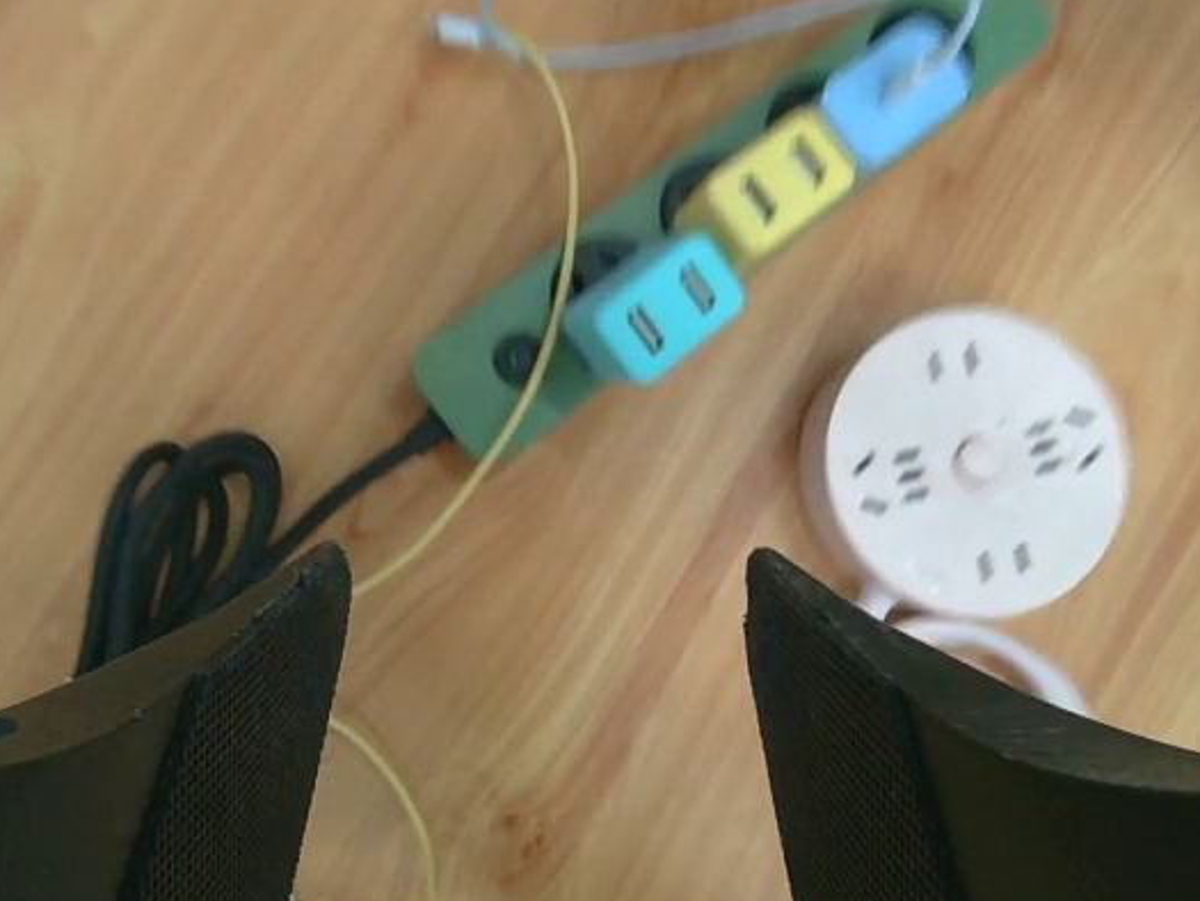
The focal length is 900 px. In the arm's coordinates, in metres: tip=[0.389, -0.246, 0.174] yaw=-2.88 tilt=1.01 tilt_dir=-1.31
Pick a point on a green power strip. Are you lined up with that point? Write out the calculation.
Green power strip: pixel (458, 378)
Where the gripper would land, going straight down: (549, 587)
Offset right in the picture ≈ -0.028 m
Offset up in the picture ≈ 0.065 m
Picture right, in the arm's axes = (cos(yaw), sin(yaw)) = (cos(-2.88), sin(-2.88)) = (-0.966, -0.259)
Picture up, in the arm's axes = (-sin(yaw), cos(yaw)) = (0.259, -0.966)
Move = offset right × picture right + offset up × picture up = -0.028 × (-0.966, -0.259) + 0.065 × (0.259, -0.966) = (0.044, -0.056) m
Target = tip + move = (0.389, -0.246) + (0.044, -0.056) = (0.433, -0.302) m
Distance to move = √(0.044² + (-0.056)²) = 0.071 m
Lined up (within 0.02 m)? 0.071 ≥ 0.02, so no
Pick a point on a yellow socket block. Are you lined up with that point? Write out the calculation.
Yellow socket block: pixel (778, 184)
Where the gripper would land, going straight down: (549, 587)
Offset right in the picture ≈ 0.062 m
Offset up in the picture ≈ 0.108 m
Picture right, in the arm's axes = (cos(yaw), sin(yaw)) = (cos(-2.88), sin(-2.88)) = (-0.966, -0.259)
Picture up, in the arm's axes = (-sin(yaw), cos(yaw)) = (0.259, -0.966)
Move = offset right × picture right + offset up × picture up = 0.062 × (-0.966, -0.259) + 0.108 × (0.259, -0.966) = (-0.032, -0.120) m
Target = tip + move = (0.389, -0.246) + (-0.032, -0.120) = (0.357, -0.366) m
Distance to move = √((-0.032)² + (-0.120)²) = 0.124 m
Lined up (within 0.02 m)? 0.124 ≥ 0.02, so no
